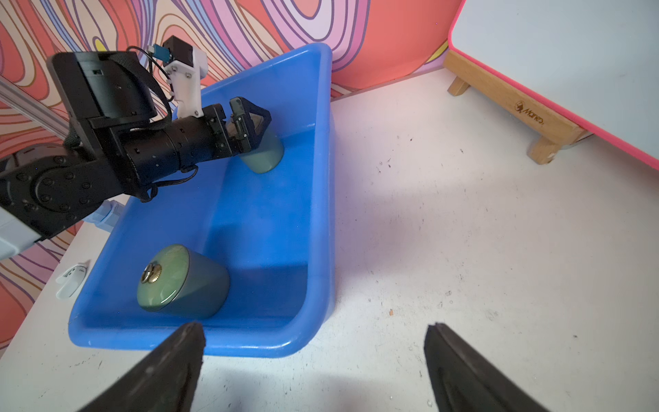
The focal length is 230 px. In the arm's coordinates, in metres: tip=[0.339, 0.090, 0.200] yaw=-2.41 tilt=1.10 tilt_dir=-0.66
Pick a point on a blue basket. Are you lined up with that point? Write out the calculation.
Blue basket: at (255, 220)
Going straight down, the gripper lands at: (380, 361)
Offset right in the image ≈ -0.185 m
Offset up in the image ≈ 0.195 m
Image right, in the arm's axes = (cos(yaw), sin(yaw)) = (cos(-2.41), sin(-2.41)) = (-0.744, -0.668)
Image up, in the arm's axes = (-sin(yaw), cos(yaw)) = (0.668, -0.744)
Move = offset right * image right + offset up * image up = -0.185 * (-0.744, -0.668) + 0.195 * (0.668, -0.744) = (0.268, -0.022) m
Target = tip + move = (0.339, 0.090) + (0.268, -0.022) = (0.607, 0.068) m
Distance to move = sqrt(0.268^2 + (-0.022)^2) = 0.269 m
Lined up (within 0.02 m)? 0.269 >= 0.02, so no
